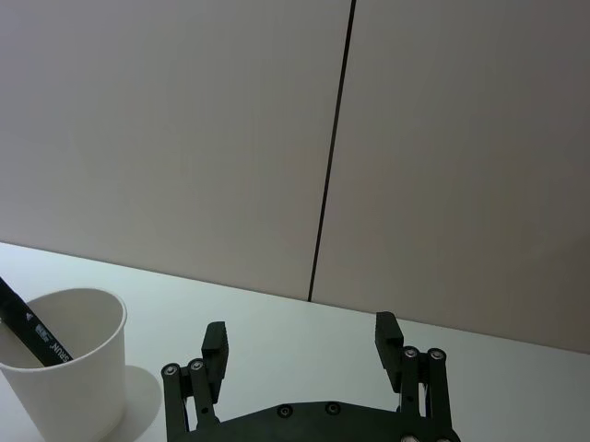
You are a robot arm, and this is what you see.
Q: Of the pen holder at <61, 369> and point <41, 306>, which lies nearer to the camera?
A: the pen holder at <61, 369>
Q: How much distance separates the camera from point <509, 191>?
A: 38.4 centimetres
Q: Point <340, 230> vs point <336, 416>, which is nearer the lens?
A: point <336, 416>
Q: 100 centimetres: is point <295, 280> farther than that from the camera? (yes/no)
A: no
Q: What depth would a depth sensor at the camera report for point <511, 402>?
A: 38.7 centimetres
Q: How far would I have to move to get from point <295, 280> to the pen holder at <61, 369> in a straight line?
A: 29.3 centimetres
